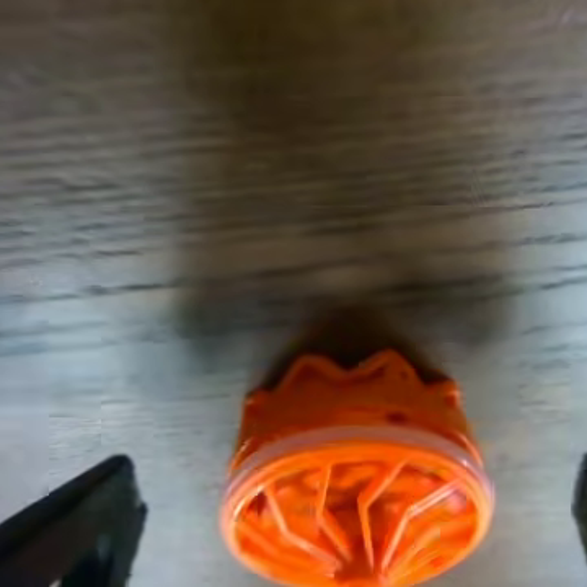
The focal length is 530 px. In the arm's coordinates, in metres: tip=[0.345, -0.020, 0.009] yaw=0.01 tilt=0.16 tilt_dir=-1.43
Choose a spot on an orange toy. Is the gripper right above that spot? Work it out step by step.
Orange toy: at (354, 486)
Going straight down, the gripper lands at: (358, 482)
Gap right in the picture ≈ -0.001 m
Gap up in the picture ≈ 0.005 m
Picture right, in the arm's axes = (cos(yaw), sin(yaw)) = (cos(0.01), sin(0.01)) = (1.000, 0.010)
Picture up, in the arm's axes = (-sin(yaw), cos(yaw)) = (-0.010, 1.000)
Move = gap right × picture right + gap up × picture up = -0.001 × (1.000, 0.010) + 0.005 × (-0.010, 1.000) = (-0.001, 0.005) m
Target = tip + move = (0.345, -0.020) + (-0.001, 0.005) = (0.344, -0.015) m
Distance to move = √((-0.001)² + 0.005²) = 0.005 m
Lined up (within 0.02 m)? 0.005 < 0.02, so yes
